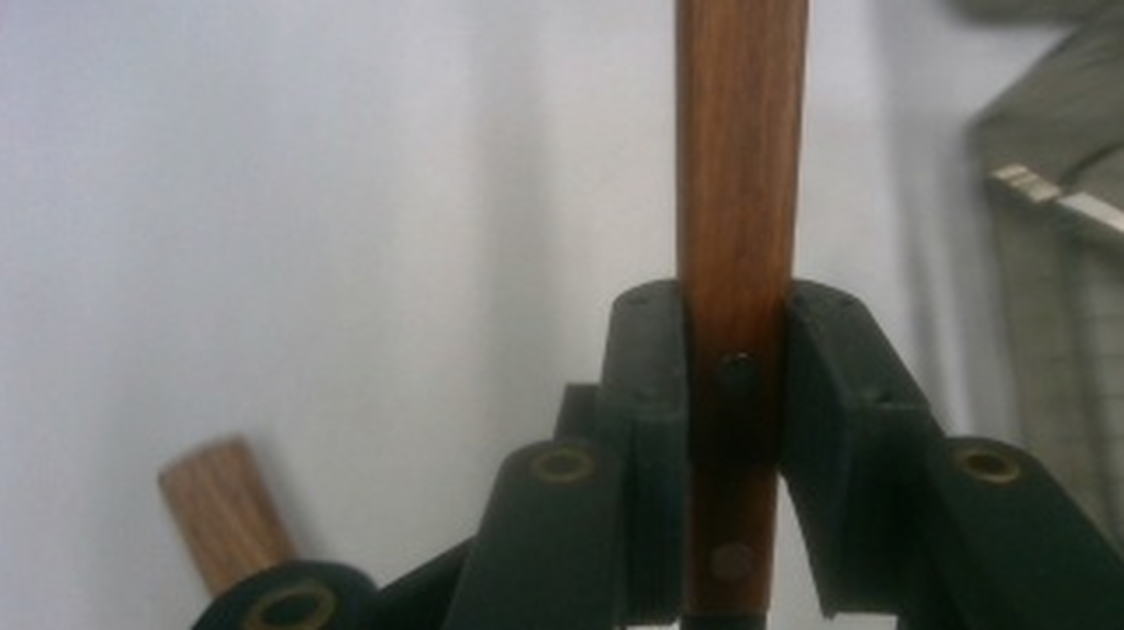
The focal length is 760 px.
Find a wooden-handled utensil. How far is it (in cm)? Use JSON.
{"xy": [740, 134], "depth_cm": 8.2}
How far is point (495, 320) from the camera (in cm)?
17.6
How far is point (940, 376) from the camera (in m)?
0.19
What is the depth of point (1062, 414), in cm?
17.0
